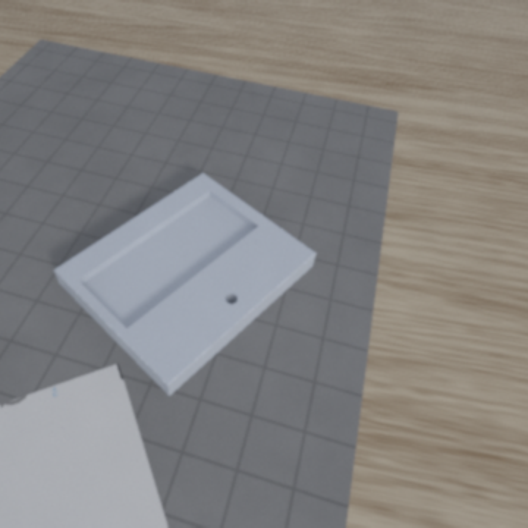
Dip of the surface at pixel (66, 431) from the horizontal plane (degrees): 0
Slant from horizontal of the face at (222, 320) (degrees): 0
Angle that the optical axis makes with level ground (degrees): 52
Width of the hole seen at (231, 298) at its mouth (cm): 0.6
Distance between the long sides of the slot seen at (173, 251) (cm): 4.0
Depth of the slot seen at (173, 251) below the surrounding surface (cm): 0.5
